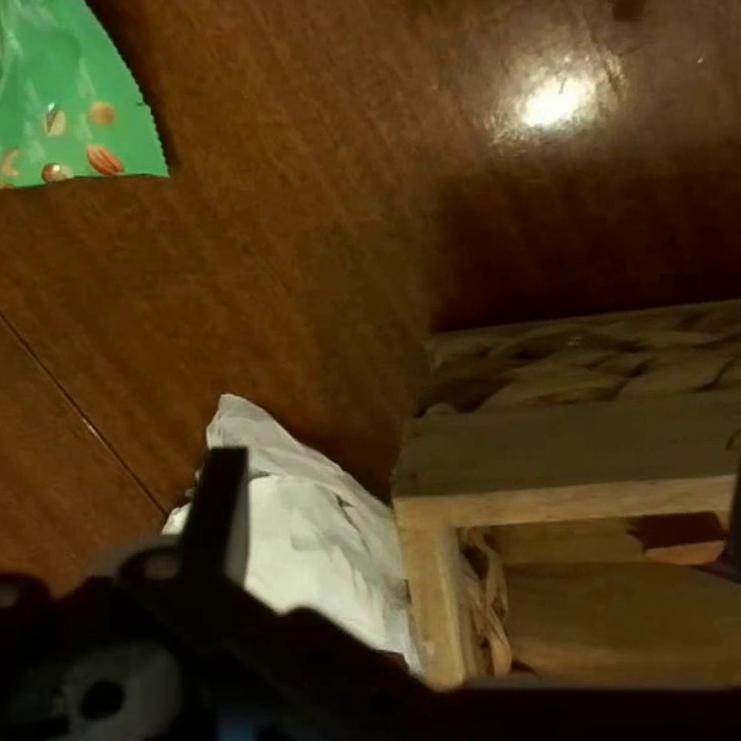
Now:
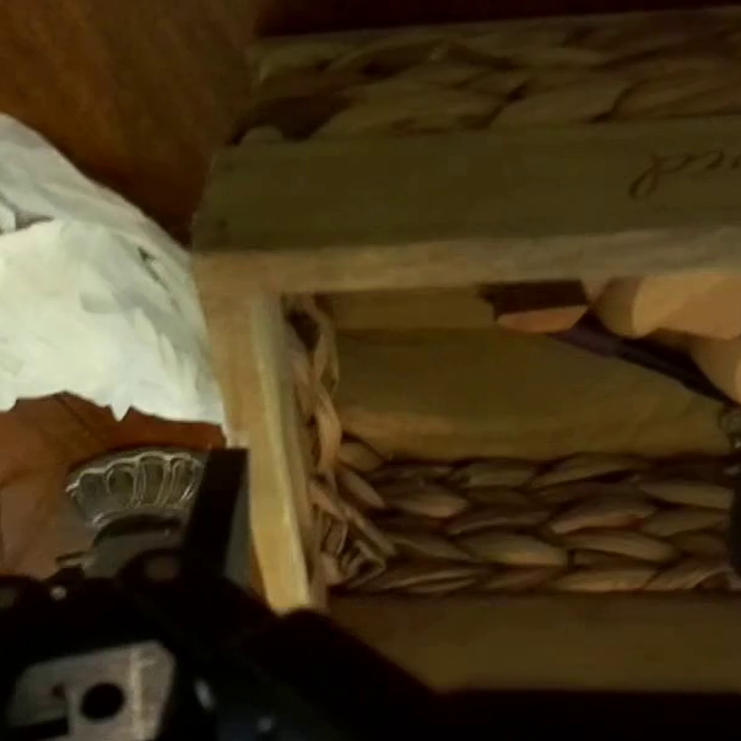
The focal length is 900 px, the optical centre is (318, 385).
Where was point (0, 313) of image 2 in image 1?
hidden
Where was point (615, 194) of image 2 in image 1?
[716, 446]
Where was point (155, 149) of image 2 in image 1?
[351, 418]
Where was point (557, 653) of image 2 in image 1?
out of view
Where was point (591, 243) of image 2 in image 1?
[698, 484]
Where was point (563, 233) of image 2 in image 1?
[674, 477]
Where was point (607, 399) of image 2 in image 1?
out of view
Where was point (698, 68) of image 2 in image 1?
out of view
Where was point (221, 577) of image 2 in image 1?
on the gripper
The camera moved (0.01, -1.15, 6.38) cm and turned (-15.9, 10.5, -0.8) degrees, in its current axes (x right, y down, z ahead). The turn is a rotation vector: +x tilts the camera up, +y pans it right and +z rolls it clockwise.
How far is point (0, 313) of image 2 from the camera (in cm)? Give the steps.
Same point in image 1: hidden, so can't triangulate
Estimated depth ≈ 32.9 cm
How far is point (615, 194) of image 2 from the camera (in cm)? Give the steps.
Same point in image 1: (716, 446)
Lens distortion: small
Corrected for the turn = (716, 446) rotated by (15.9, -10.5, 0.8) degrees = (537, 201)
Parallax in x = 537 - 615 = -78 px
Pixels from centre = 537 - 318 = 219 px
Depth = (focal length * move right - pixels from centre * move ahead) / parallax = (900 * 0.01 - 219 * 6.38) / (-78) = (9 - 1397.22) / (-78) = -1388.22 / (-78) = 17.8 cm
